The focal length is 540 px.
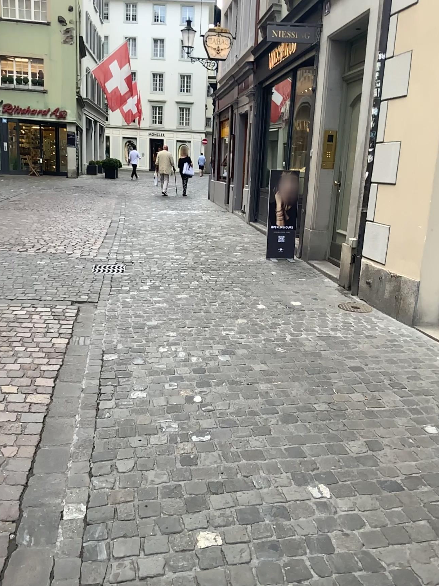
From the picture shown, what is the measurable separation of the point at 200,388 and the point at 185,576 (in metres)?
1.54

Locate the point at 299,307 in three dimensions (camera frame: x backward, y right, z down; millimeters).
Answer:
(-4955, 737, 131)

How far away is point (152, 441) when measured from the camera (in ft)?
8.78

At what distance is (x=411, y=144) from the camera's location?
15.1 ft

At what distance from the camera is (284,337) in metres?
4.21

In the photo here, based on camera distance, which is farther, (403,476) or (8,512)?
(403,476)

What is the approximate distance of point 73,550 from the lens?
1925 mm

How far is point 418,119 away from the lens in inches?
178

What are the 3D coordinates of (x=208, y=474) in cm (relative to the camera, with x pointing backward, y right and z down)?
(-240, -5, 81)

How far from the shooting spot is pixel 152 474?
2390 mm

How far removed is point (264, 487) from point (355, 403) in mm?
1045

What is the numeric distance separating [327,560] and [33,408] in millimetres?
1758

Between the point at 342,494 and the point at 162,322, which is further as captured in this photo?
the point at 162,322

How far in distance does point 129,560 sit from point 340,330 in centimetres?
292

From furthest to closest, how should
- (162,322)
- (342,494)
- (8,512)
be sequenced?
(162,322)
(342,494)
(8,512)

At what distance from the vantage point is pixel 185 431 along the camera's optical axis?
2.79 meters

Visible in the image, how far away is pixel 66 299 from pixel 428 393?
317cm

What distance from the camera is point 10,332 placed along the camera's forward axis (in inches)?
158

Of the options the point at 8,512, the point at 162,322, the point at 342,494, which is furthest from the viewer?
the point at 162,322

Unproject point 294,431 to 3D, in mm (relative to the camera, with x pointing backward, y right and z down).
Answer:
(-2816, 392, 723)

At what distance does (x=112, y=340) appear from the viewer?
13.2ft

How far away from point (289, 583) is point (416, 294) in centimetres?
327
